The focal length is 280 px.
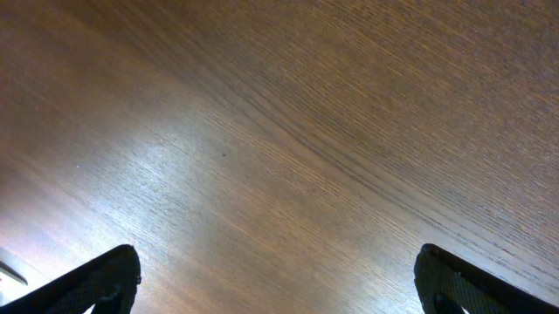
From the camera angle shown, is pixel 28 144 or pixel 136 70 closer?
pixel 136 70

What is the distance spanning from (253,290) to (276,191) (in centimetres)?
12.4

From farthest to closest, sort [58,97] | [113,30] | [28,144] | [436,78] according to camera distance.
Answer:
[28,144], [58,97], [113,30], [436,78]

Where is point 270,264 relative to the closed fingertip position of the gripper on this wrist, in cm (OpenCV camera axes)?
(-1.0, 7.2, 18.4)

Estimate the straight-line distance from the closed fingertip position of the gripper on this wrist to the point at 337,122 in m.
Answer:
0.14

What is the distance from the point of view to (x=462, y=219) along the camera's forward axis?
8.31 inches

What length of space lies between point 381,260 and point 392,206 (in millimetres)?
53

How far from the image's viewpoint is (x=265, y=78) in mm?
218

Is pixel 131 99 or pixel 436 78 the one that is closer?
pixel 436 78

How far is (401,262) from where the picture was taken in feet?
0.78

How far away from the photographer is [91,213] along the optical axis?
33.4cm

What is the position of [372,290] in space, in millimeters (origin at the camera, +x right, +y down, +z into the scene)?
(83, 121, 256)

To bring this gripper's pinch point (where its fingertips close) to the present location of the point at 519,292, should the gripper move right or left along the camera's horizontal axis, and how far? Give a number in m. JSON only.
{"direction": "right", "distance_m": 0.054}

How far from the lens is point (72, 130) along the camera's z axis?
297 mm

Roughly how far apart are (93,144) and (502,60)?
358mm

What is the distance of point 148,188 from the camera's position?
0.959 feet

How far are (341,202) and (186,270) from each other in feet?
0.66

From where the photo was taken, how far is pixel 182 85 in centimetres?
24.1

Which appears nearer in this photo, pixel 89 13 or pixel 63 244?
pixel 89 13

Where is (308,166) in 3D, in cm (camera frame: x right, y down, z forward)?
(2.3, 0.7, 23.2)

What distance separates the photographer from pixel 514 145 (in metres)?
0.18

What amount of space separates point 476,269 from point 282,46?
180 millimetres

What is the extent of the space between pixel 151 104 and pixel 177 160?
5.7cm

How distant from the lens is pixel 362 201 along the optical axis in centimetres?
22.9

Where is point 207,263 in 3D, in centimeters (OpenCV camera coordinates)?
(-7.9, 11.4, 30.5)

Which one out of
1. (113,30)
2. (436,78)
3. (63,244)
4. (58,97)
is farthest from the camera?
(63,244)

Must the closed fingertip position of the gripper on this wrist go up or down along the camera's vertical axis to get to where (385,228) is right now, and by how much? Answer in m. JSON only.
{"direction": "down", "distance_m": 0.024}
